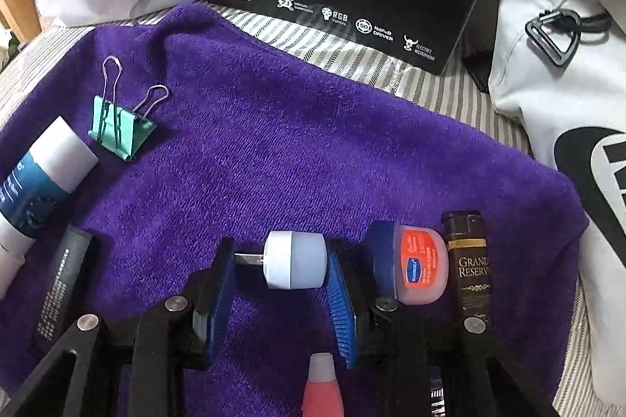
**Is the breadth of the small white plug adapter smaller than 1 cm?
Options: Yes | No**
No

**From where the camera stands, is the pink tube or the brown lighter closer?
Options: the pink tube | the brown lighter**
the pink tube

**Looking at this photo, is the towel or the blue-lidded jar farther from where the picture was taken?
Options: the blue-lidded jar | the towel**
the towel

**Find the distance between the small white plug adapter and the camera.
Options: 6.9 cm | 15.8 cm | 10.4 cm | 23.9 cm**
10.4 cm

